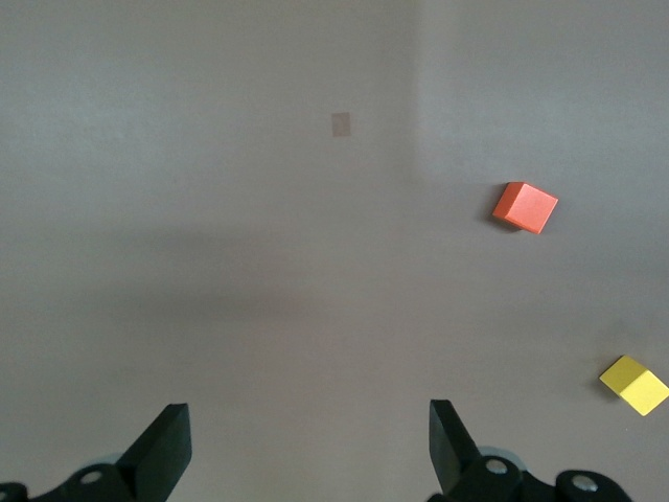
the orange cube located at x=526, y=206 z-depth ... 497mm
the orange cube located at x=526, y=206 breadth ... 60mm
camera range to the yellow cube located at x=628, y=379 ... 544mm
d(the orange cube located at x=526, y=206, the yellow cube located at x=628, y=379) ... 284mm
